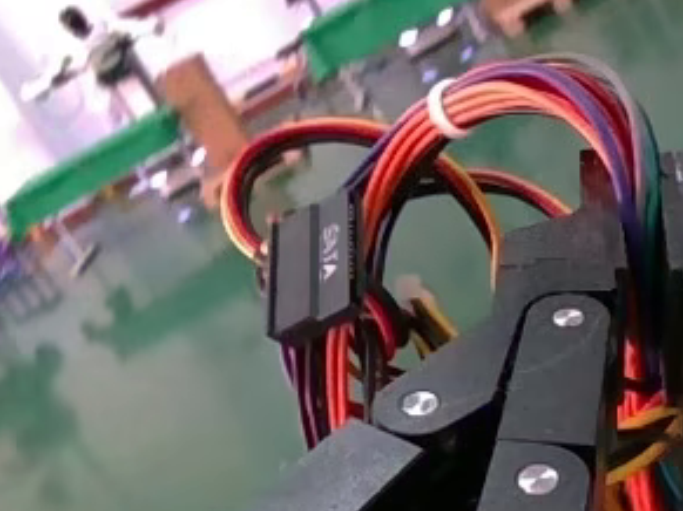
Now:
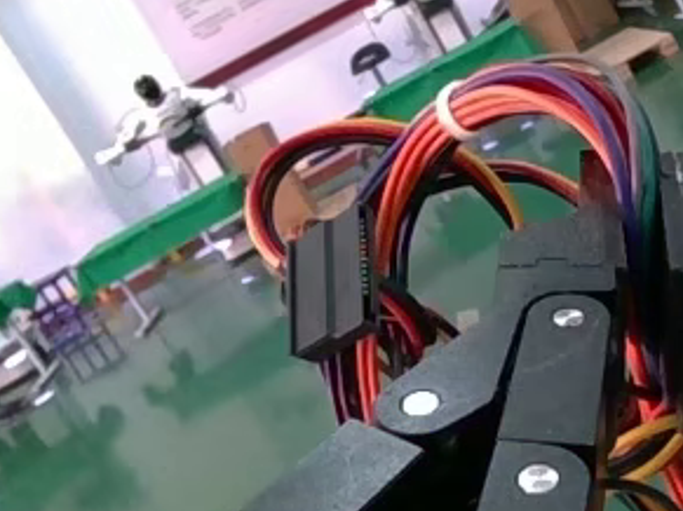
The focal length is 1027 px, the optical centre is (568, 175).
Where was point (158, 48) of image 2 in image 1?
out of view
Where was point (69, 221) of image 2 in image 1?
out of view
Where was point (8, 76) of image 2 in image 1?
out of view
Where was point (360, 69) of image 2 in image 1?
out of view
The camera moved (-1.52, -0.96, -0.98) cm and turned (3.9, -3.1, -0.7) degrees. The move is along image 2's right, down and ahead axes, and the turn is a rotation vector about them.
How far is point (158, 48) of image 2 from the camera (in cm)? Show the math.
Match in image 1: out of view, so can't triangulate
Depth ≈ 858.0 cm
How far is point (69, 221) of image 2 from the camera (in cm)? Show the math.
Match in image 1: out of view, so can't triangulate
Depth ≈ 844.8 cm
